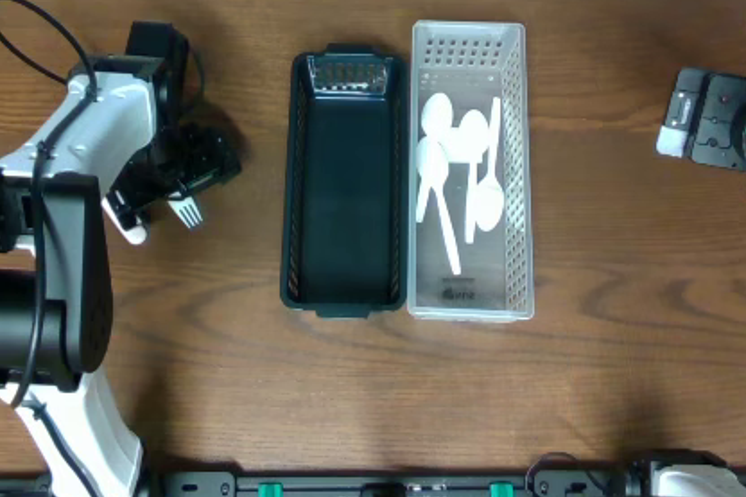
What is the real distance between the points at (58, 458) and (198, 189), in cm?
32.7
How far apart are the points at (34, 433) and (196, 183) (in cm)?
32.9
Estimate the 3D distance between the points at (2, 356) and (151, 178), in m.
0.338
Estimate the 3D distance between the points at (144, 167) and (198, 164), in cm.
7.2
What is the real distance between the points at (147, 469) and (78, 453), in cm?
13.9
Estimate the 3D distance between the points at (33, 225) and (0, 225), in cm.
2.1
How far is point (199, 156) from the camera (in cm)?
85.3
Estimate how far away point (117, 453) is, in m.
0.657
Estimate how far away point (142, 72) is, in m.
0.670
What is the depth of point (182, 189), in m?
0.843
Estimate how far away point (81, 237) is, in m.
0.487
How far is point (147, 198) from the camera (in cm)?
83.8
